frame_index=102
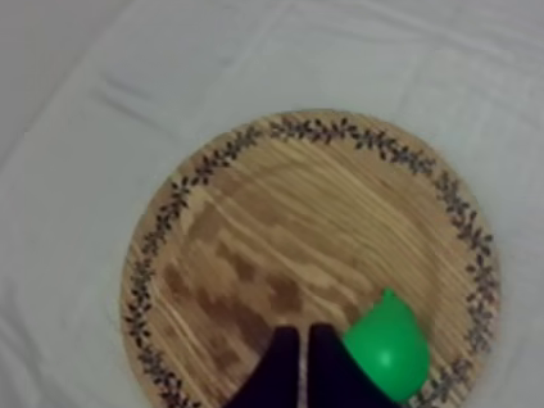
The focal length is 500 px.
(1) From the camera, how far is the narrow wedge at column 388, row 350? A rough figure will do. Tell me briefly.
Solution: Somewhere near 33 cm.
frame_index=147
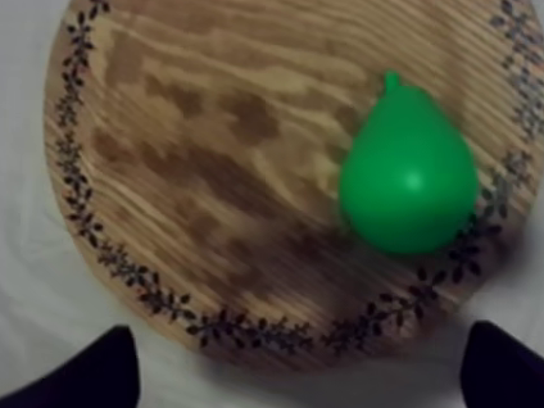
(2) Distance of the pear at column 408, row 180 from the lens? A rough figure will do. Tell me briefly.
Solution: About 22 cm.
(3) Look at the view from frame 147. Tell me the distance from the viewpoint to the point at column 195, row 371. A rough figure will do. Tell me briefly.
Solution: About 34 cm from the camera.
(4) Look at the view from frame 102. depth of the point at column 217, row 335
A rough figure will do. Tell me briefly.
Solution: Looks like 42 cm.
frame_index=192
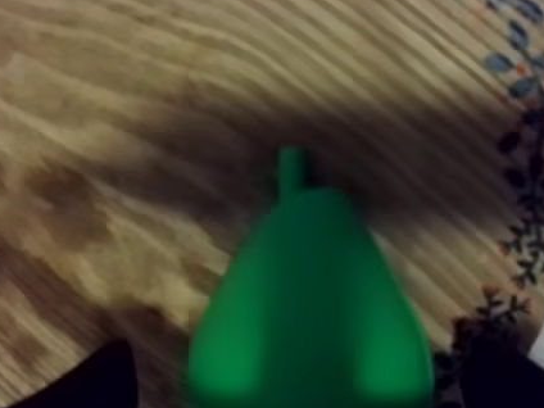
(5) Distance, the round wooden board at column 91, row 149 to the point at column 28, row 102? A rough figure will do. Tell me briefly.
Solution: Around 3 cm.
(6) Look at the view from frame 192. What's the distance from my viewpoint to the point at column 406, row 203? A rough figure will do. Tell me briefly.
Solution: Around 15 cm.
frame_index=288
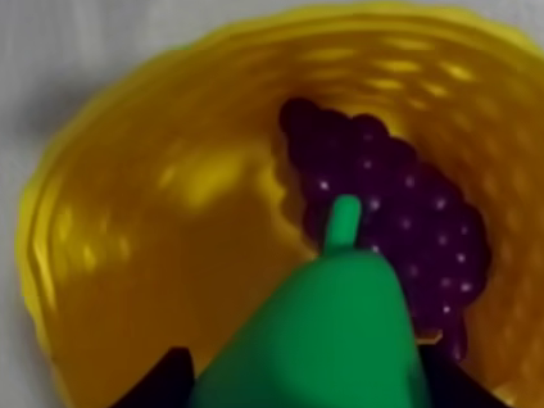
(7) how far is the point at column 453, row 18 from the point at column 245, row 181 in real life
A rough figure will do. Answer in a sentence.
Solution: I'd say 13 cm.
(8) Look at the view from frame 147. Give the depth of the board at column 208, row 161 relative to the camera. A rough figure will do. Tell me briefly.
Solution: Close to 31 cm.
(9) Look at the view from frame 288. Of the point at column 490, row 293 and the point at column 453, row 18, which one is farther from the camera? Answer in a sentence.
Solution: I'd go with the point at column 490, row 293.
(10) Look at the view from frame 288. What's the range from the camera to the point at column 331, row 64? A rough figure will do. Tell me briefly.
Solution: Maybe 18 cm.
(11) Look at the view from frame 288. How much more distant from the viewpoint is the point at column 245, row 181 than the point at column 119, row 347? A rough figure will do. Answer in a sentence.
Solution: It's 6 cm deeper.
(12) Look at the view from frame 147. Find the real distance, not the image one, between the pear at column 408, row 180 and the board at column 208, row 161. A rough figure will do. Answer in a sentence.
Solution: They're about 13 cm apart.
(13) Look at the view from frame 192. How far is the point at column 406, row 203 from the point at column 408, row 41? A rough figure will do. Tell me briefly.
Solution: Straight line: 5 cm.
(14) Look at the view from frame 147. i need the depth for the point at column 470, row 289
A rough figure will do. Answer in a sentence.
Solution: The point at column 470, row 289 sits about 27 cm away.
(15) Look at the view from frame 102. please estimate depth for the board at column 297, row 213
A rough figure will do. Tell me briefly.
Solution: 44 cm or so.
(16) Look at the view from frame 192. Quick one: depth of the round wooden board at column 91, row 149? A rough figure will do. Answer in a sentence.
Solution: It's 17 cm away.
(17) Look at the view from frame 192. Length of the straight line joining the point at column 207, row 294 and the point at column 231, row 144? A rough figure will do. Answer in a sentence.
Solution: It's about 5 cm.
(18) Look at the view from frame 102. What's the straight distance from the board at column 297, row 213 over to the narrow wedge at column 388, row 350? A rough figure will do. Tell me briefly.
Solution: About 16 cm.
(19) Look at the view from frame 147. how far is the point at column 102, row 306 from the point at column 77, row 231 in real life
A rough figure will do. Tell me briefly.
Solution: 6 cm or so.
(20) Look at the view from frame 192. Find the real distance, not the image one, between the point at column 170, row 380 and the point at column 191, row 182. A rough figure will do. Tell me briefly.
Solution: Estimated: 8 cm.
